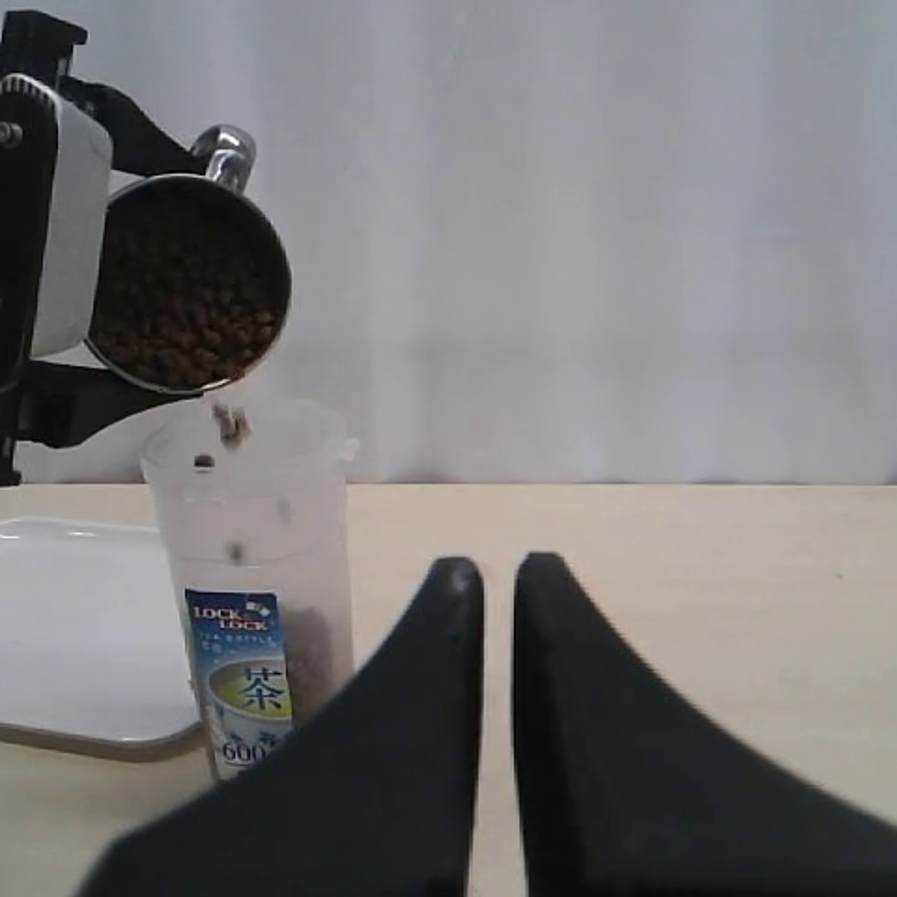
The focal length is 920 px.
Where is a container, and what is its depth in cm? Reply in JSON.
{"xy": [251, 503], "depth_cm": 34.7}
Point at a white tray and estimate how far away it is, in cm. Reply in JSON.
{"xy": [34, 634], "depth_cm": 55.4}
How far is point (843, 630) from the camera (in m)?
0.54
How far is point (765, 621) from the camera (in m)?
0.55
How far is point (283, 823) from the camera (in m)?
0.06
